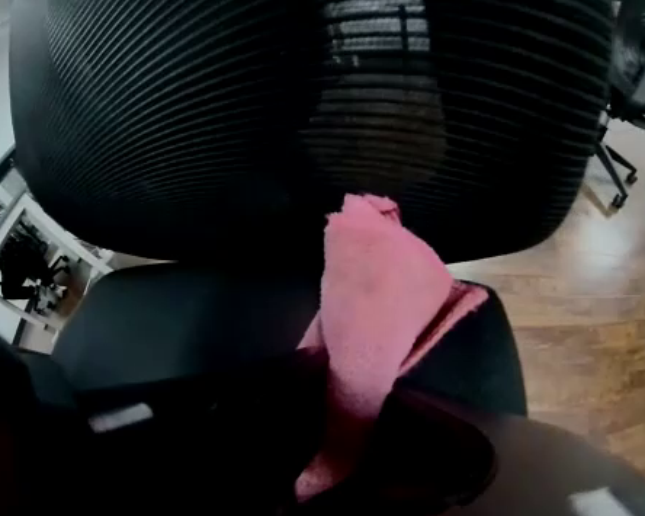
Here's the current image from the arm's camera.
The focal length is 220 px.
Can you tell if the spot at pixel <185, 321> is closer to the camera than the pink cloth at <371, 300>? no
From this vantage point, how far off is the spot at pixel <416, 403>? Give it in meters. approx. 0.068 m
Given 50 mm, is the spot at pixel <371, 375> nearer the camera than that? no
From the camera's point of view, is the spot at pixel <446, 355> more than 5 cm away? yes
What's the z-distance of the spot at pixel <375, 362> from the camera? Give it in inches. approx. 3.4 in
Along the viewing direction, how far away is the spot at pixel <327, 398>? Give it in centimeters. approx. 9.2 cm
